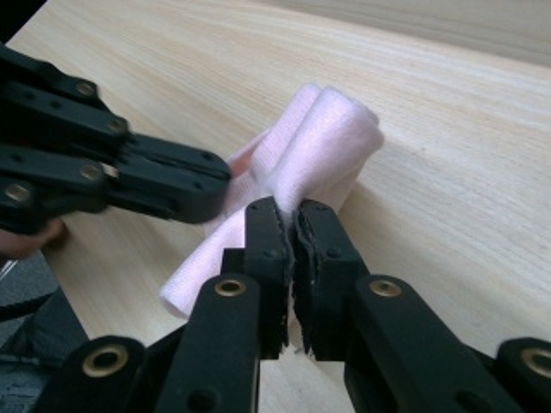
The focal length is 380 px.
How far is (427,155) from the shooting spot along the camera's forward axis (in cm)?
15.6

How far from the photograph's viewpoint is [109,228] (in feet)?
0.68

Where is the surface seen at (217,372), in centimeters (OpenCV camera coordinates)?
(-0.8, 2.2, 4.8)

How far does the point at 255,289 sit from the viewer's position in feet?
0.21

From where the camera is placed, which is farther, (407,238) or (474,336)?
(407,238)

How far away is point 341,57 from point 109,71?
0.616ft

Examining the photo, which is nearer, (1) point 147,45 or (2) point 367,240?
(2) point 367,240

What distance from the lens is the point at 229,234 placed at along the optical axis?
10.1cm

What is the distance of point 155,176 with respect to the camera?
0.414 feet

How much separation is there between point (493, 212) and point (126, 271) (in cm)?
16.6

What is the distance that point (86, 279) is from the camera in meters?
0.20

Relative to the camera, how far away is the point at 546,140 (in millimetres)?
141

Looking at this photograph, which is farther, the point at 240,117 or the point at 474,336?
the point at 240,117

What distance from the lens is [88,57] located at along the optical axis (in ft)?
1.01

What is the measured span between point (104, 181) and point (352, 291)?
0.09 meters

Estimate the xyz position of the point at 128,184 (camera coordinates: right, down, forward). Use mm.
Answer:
(-51, -7, 127)

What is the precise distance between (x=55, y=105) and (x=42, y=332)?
20.7 centimetres

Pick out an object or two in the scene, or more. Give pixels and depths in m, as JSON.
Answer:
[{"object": "cloth", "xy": [326, 136], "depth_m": 0.089}]
